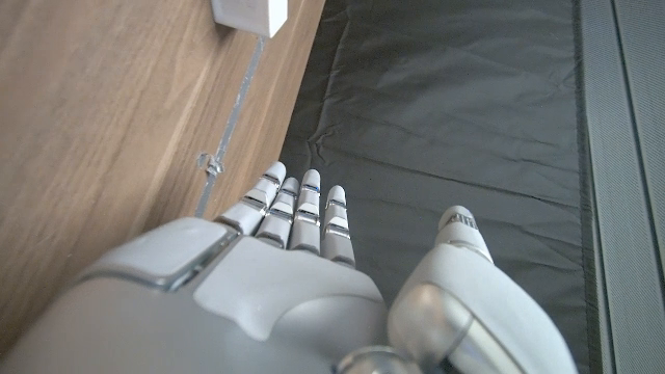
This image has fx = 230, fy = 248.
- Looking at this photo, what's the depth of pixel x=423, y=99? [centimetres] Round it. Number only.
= 65
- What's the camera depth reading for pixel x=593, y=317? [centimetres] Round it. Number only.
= 57
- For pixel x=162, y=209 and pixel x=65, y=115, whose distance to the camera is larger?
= pixel x=162, y=209
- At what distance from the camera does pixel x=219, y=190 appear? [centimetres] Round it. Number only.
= 29
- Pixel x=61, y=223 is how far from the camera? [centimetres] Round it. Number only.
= 12
